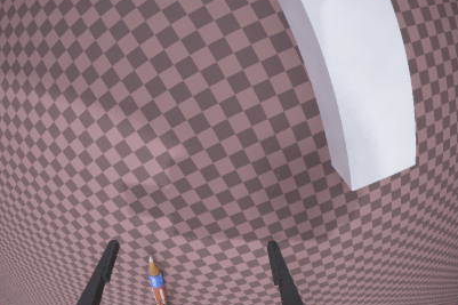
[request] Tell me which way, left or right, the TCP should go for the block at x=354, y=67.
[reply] right
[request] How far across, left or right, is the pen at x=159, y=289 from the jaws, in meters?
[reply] left by 0.032
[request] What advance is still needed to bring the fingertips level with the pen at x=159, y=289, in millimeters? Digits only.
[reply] 7
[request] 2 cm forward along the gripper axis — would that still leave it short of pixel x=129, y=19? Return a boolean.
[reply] True
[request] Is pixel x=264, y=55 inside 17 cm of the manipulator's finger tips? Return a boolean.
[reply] True
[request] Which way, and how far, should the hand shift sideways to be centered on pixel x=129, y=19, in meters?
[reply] left by 0.028
